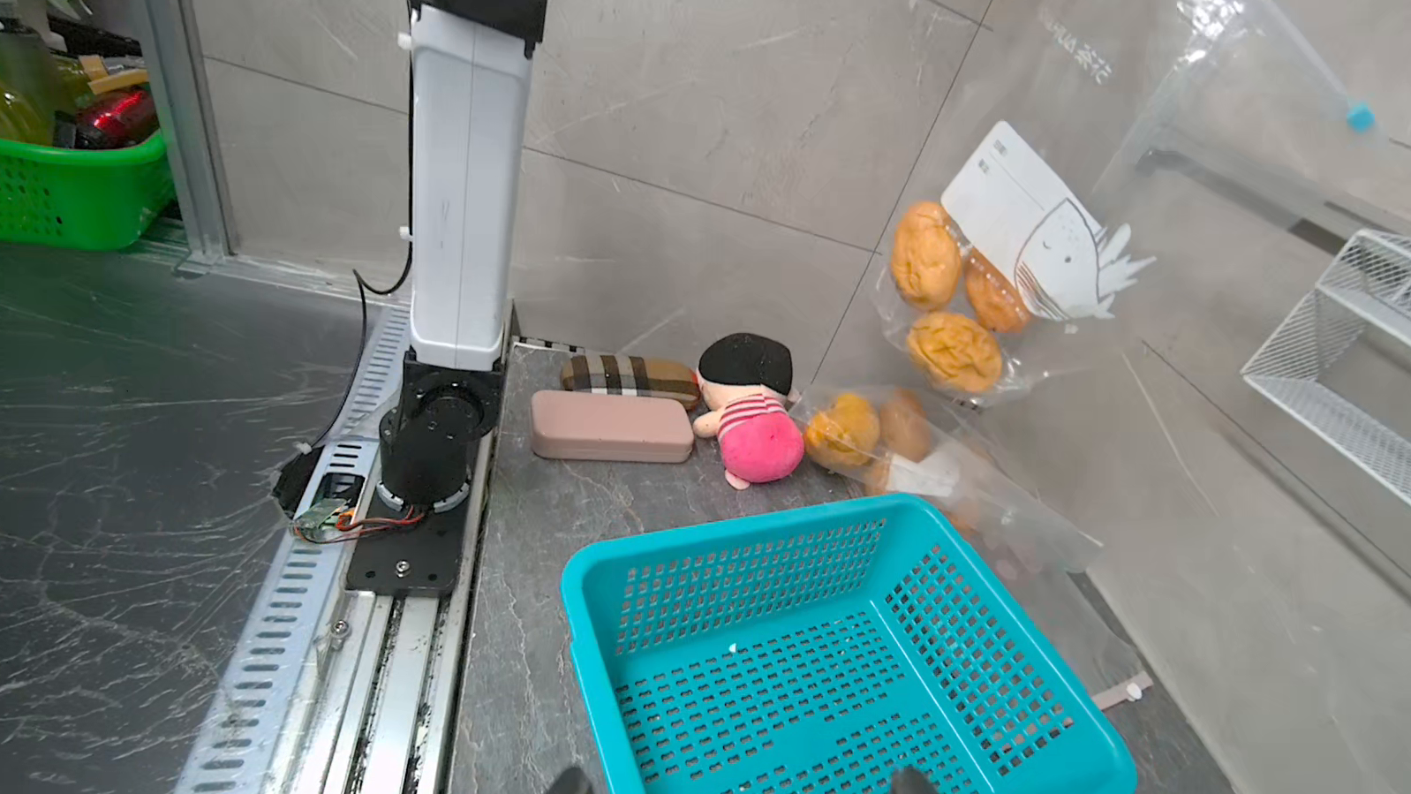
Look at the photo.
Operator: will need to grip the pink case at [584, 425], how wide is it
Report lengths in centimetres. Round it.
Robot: The pink case at [584, 425]: about 7 centimetres.
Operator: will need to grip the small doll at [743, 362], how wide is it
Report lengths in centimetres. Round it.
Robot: The small doll at [743, 362]: about 10 centimetres.
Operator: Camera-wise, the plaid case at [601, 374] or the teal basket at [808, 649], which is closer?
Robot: The teal basket, by the look of it.
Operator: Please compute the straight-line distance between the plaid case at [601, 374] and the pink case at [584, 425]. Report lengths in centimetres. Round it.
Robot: I get 8 centimetres.
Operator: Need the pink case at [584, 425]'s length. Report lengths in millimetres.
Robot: Roughly 158 millimetres at its longest.
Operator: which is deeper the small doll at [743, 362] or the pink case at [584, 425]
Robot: The small doll.
